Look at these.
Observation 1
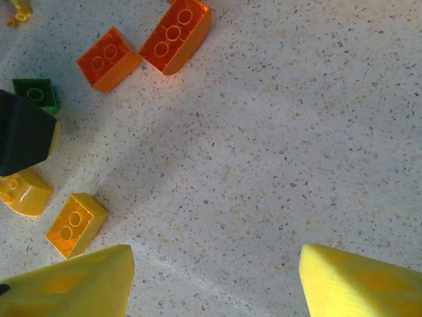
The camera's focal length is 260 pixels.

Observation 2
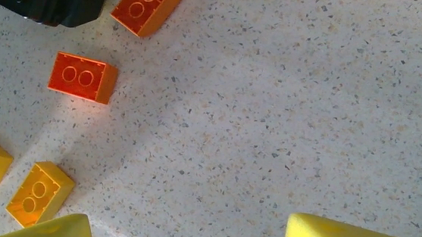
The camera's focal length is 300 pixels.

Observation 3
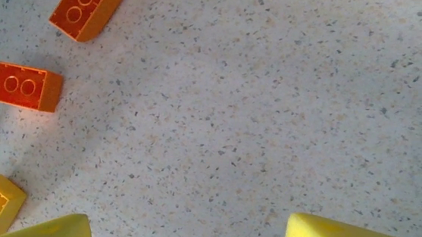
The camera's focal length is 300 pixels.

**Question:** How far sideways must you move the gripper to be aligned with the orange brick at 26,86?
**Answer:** 12.5 cm left

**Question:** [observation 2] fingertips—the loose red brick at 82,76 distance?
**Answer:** ~17.9 cm

